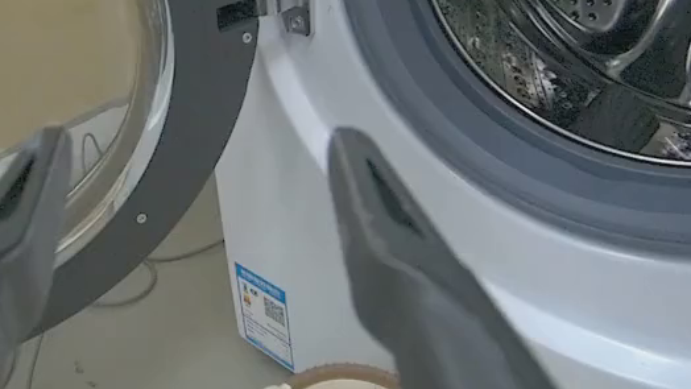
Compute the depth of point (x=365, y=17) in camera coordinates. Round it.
About 0.44m
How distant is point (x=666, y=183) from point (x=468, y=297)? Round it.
About 0.38m
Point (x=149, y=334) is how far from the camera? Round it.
About 0.79m
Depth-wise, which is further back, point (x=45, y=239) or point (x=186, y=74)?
Point (x=186, y=74)
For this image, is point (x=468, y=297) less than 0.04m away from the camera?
No
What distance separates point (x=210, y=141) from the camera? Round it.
About 0.46m
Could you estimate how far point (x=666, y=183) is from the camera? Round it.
About 0.42m
